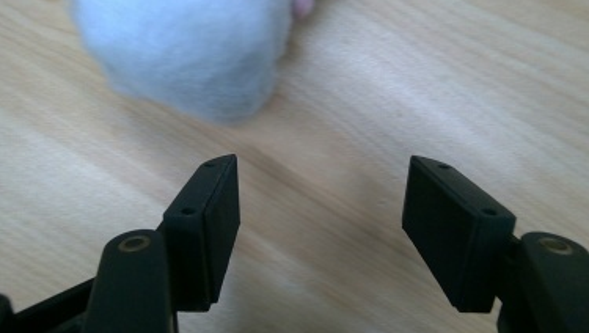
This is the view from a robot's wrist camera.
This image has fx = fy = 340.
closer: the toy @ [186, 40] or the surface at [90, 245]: The toy @ [186, 40].
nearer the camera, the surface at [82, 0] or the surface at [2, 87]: The surface at [82, 0].
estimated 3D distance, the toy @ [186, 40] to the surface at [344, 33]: 6.8 cm.
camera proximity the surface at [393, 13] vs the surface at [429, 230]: The surface at [429, 230].
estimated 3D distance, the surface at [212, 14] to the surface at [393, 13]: 7.7 cm.
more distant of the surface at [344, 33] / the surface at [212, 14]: The surface at [344, 33].
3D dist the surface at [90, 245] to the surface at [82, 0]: 8.0 cm.
